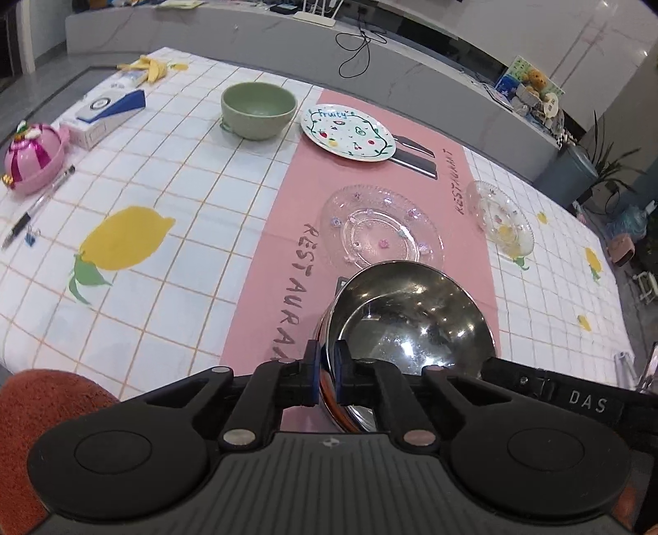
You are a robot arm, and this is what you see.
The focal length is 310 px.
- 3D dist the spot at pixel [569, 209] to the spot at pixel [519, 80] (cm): 82
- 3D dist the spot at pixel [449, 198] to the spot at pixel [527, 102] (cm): 146
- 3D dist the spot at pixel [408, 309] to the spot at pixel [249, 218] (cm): 18
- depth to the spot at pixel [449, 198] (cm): 42
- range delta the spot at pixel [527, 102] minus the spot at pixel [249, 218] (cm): 92
